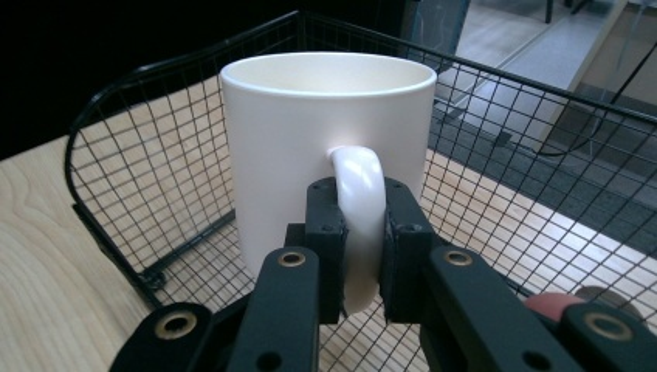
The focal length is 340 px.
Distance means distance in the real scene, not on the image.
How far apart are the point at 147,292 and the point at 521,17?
114.79 inches

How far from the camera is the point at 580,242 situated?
1.018ft

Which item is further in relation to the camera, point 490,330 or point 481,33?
point 481,33

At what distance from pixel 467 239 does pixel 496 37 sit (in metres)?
2.28

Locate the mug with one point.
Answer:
[310,140]

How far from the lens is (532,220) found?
12.83 inches

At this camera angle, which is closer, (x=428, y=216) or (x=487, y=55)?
(x=428, y=216)

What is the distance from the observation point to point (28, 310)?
258mm

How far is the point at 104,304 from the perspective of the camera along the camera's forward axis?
26.2 centimetres

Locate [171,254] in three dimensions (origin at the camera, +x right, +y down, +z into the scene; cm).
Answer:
(-13.5, 6.0, 28.9)

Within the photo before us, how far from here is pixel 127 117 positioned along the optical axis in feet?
1.47

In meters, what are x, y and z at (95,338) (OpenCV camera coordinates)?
(-0.170, 0.112, 0.244)

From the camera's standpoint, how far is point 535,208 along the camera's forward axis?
1.113 feet

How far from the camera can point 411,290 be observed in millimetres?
75

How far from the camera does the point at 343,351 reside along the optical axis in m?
0.24

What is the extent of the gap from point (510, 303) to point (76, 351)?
0.29 metres

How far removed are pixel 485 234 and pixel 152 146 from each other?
15.08 inches
